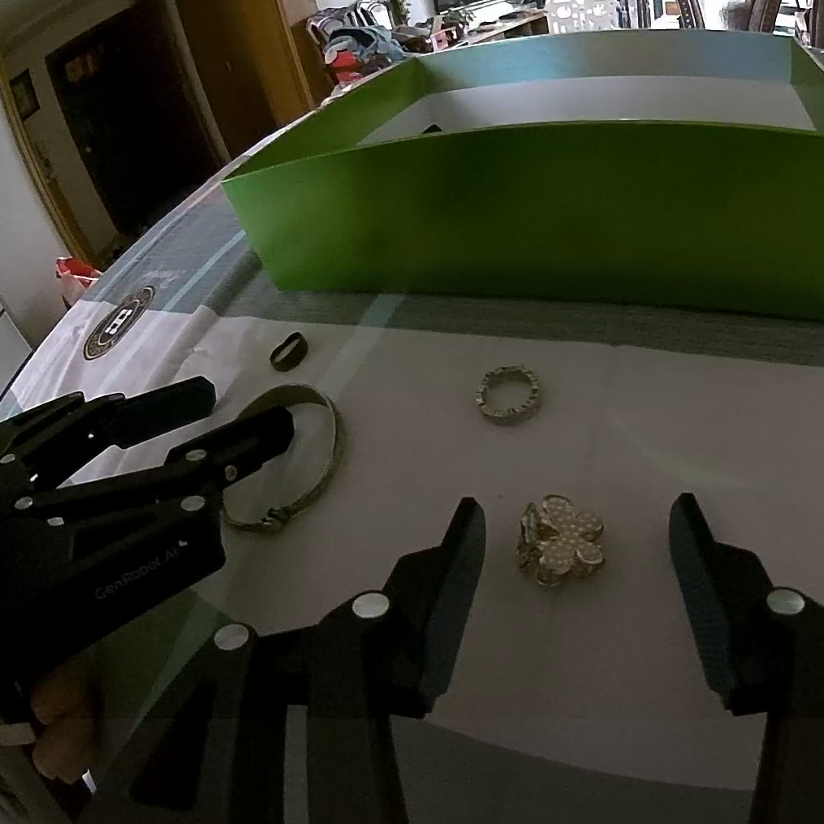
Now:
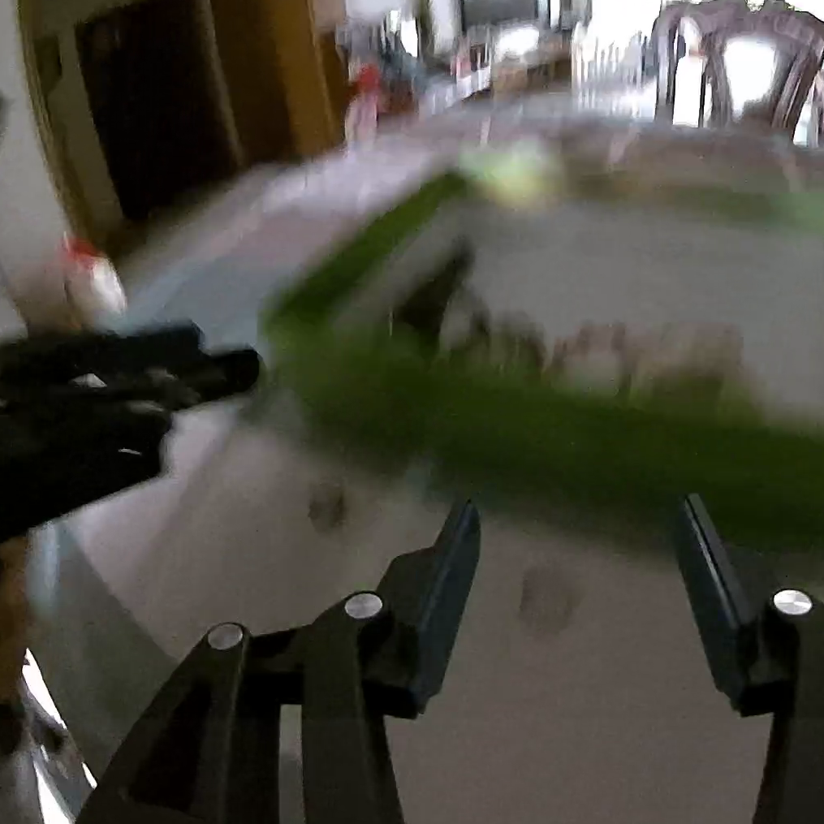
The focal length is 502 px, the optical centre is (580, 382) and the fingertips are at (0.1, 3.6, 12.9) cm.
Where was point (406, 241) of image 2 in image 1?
[374, 126]
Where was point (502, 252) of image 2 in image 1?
[475, 126]
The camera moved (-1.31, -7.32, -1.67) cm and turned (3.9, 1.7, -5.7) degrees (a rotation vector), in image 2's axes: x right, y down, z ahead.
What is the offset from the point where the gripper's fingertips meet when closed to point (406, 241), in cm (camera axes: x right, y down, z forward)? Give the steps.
Match in image 1: (374, 126)
Lens distortion: too large to triangulate
Depth ≈ 31.4 cm
Right of the camera ≈ -11.8 cm
Down from the camera ≈ -9.5 cm
Offset = (right, down, depth) − fingertips = (-11.8, -9.5, 31.4) − (0.1, 3.6, 12.9) = (-11.9, -13.1, 18.5) cm
Between the fingers? no
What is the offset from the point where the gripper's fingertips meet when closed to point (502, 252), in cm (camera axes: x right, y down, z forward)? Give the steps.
Match in image 1: (475, 126)
Lens distortion: too large to triangulate
Depth ≈ 33.8 cm
Right of the camera ≈ -5.4 cm
Down from the camera ≈ -9.0 cm
Offset = (right, down, depth) − fingertips = (-5.4, -9.0, 33.8) − (0.1, 3.6, 12.9) = (-5.5, -12.6, 20.9) cm
Between the fingers? no
